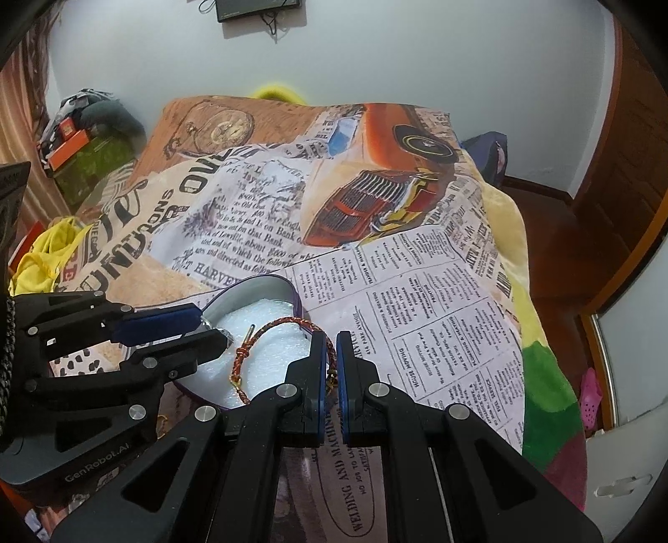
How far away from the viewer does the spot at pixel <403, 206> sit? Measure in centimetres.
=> 26.5 centimetres
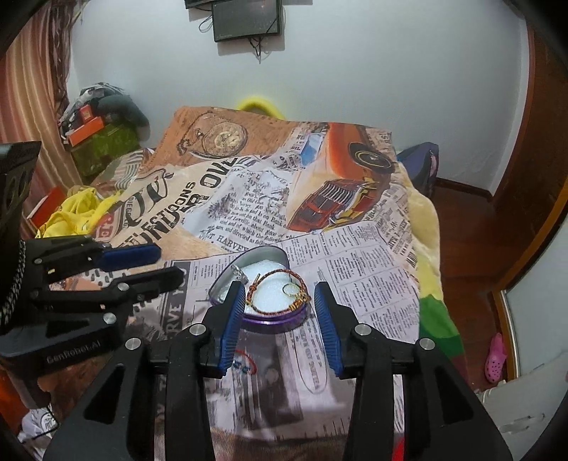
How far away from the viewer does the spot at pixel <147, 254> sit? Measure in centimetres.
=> 15.2 centimetres
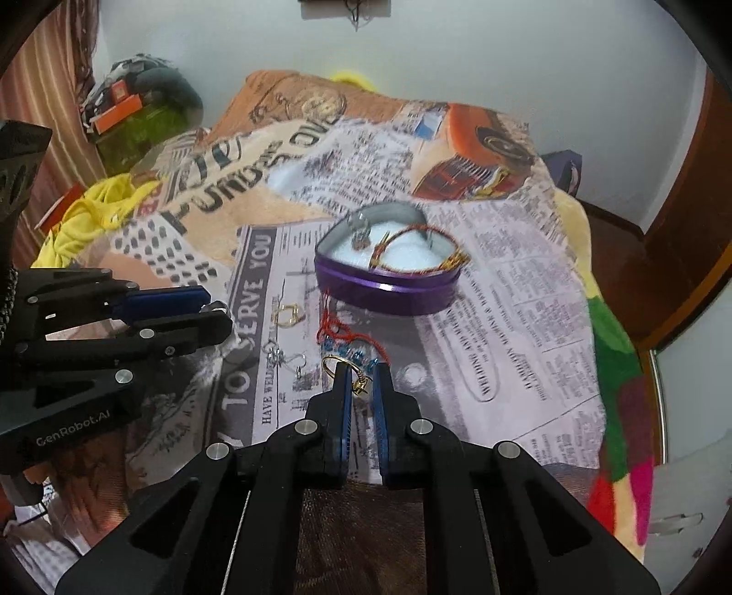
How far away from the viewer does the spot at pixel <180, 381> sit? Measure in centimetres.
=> 13.6 centimetres
